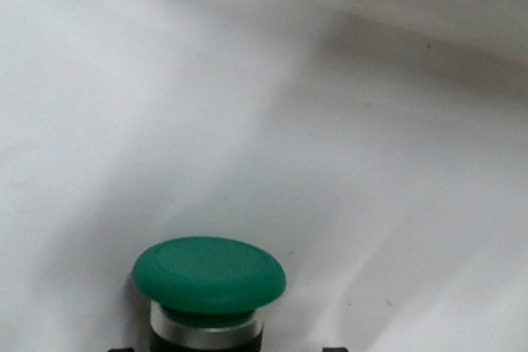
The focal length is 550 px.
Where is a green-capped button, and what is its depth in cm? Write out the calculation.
Location: (196, 275)
Edges: (133, 269), (284, 283)
Span in the image = sqrt((284 - 133)^2 + (283 - 269)^2) = 152 px
True span ≈ 3.7 cm
Depth = focal length * true span / span in the image = 550 * 3.7 / 152 = 13.4 cm
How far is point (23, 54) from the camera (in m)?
0.135
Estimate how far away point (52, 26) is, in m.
0.135
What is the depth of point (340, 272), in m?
0.163
